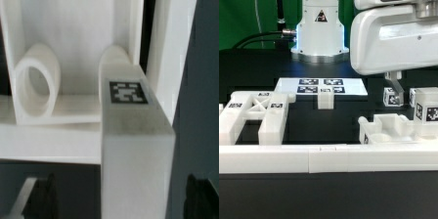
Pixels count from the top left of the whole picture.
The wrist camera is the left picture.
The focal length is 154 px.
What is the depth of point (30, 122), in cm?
13.0
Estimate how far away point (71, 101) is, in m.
0.149
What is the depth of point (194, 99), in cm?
17.5
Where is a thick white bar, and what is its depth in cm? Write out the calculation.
Pixel: (137, 137)
Endpoints: (101, 133), (172, 131)
Size in the image = sqrt((172 - 101)^2 + (133 - 131)^2) = 71 px
Actual size: about 3.0 cm
Depth = focal length * actual size / size in the image = 154 * 3.0 / 71 = 6.5 cm
